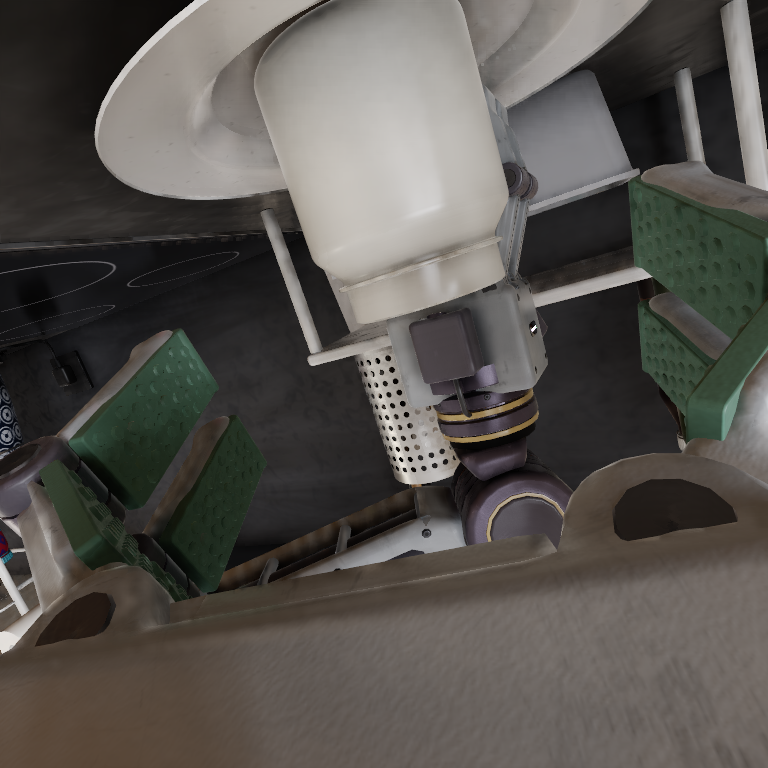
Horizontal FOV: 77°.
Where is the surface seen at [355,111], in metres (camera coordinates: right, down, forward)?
(-0.010, -0.093, 0.165)

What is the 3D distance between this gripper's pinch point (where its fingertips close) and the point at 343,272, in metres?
0.084

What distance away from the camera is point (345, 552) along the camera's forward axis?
298 millimetres

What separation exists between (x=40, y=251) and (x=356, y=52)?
0.300 metres

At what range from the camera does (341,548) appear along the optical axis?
316mm

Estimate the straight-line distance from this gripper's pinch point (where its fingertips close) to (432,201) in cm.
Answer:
7.0

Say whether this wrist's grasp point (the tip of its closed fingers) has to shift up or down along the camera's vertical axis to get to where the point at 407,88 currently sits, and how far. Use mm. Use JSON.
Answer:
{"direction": "up", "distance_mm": 91}

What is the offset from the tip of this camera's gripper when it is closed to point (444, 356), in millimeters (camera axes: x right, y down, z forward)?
(25, -5, 134)

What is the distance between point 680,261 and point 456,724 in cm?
9.1

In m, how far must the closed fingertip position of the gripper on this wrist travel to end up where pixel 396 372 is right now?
0.394

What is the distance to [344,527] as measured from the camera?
1.137 ft

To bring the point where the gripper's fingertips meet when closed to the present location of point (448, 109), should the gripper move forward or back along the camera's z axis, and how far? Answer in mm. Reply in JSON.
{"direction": "forward", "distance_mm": 41}

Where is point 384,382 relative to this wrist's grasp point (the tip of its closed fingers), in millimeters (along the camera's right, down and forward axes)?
(-7, 8, 494)

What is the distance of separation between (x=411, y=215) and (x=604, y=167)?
257 mm

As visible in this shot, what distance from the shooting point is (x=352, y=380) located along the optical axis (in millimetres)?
798

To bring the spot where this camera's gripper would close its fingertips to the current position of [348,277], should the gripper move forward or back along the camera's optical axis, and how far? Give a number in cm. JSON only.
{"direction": "forward", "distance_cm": 7.4}

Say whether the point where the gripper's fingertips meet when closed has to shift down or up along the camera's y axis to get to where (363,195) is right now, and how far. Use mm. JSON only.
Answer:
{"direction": "up", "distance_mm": 58}

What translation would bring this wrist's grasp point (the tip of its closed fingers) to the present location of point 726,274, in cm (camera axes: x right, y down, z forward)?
(4.6, -0.7, -5.3)

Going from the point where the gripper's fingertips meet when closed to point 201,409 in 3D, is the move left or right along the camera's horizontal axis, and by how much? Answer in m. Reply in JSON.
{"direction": "left", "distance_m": 0.056}

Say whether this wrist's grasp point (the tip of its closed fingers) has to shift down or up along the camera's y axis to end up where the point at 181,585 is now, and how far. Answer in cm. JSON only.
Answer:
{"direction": "down", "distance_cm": 5.6}
